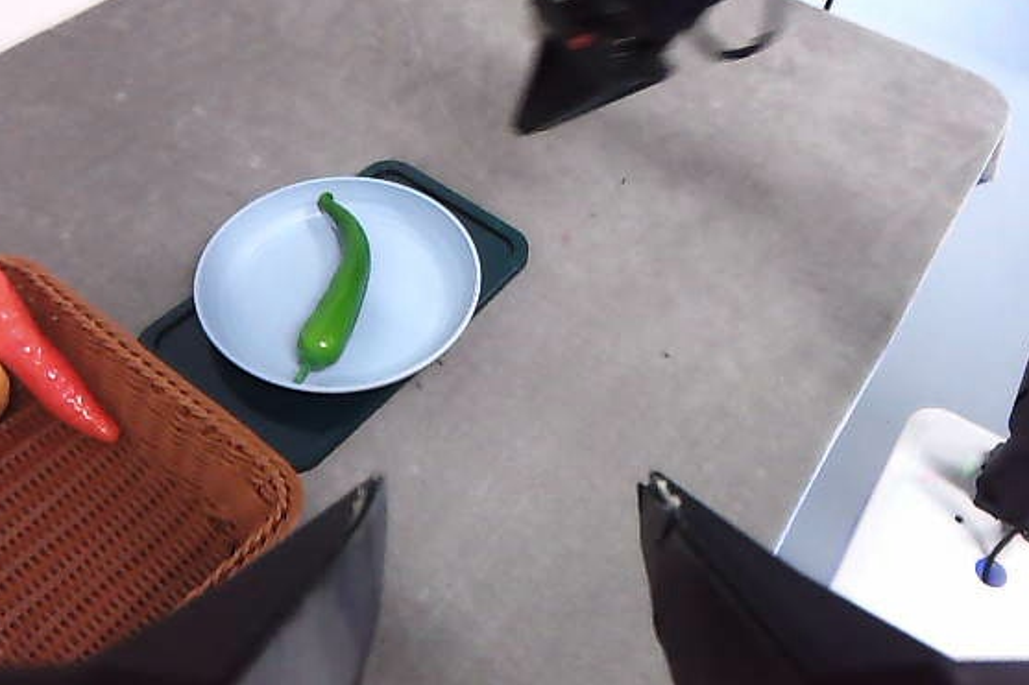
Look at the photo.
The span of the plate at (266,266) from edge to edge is 0.200 meters.
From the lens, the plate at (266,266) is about 0.628 meters away.
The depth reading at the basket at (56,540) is 0.485 meters.
